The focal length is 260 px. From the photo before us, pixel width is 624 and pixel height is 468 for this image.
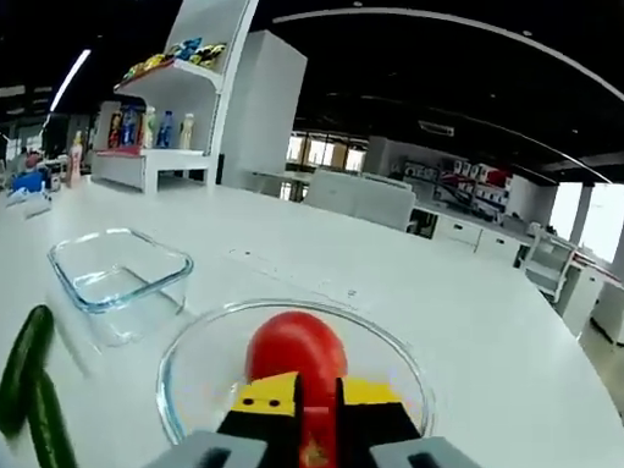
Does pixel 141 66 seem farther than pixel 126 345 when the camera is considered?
Yes

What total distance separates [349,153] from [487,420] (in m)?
5.461

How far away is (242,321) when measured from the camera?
0.262m

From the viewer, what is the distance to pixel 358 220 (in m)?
0.919

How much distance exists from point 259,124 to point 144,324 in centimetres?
290.6

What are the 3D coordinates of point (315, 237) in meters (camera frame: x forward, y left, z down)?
(0.622, -0.009, 0.009)

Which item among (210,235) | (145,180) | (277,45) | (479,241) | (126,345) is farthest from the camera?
(277,45)

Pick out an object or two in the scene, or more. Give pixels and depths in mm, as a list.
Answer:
- round bowl [194,373]: 180 mm
- tomatoes [297,351]: 148 mm

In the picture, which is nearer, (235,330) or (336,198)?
(235,330)

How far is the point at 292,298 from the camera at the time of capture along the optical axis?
33.1 cm

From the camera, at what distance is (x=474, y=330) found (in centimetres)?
30.6

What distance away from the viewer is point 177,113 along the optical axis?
1.065 m

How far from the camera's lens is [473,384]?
0.200 m

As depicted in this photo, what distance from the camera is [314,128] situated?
211.60 inches

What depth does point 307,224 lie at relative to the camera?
28.83 inches

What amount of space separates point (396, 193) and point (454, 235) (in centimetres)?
127.3

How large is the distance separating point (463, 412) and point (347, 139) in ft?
18.077

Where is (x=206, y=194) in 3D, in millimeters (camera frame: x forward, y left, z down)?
(939, 411, -157)
